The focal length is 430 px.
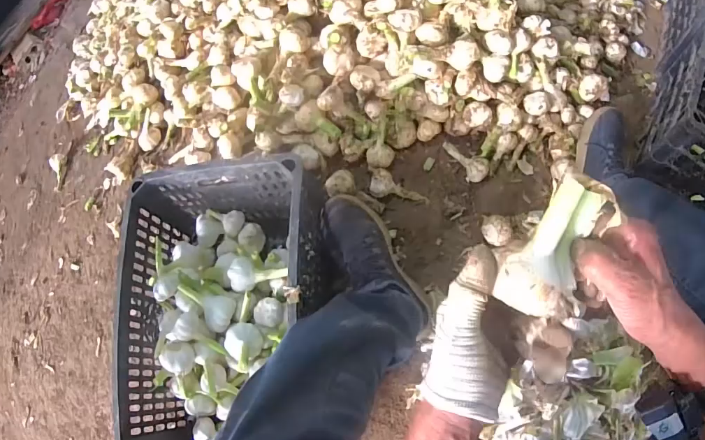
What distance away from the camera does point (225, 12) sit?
82.9cm

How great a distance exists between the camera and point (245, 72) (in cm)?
79.2

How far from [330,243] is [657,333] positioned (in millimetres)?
529

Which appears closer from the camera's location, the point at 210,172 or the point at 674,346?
the point at 674,346

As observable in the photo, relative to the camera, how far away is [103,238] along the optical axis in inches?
34.61

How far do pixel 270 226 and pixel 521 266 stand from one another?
588 mm

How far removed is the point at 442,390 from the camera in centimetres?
27.5

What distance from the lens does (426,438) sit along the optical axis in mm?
276

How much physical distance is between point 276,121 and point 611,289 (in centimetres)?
68.4

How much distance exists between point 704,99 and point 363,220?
835 millimetres

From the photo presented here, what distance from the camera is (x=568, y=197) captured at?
0.861 feet

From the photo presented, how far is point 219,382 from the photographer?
1.980 ft

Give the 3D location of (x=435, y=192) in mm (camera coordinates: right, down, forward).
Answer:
(152, -51, 782)

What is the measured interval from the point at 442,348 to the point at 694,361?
0.661ft

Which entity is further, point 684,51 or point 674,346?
point 684,51

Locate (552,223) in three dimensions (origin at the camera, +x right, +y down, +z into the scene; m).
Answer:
(0.134, -0.001, 0.268)

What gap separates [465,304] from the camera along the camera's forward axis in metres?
0.271

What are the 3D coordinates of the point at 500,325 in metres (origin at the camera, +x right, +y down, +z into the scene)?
(0.114, 0.081, 0.310)

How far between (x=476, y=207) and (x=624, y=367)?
385mm

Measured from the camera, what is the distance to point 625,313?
25.5 centimetres
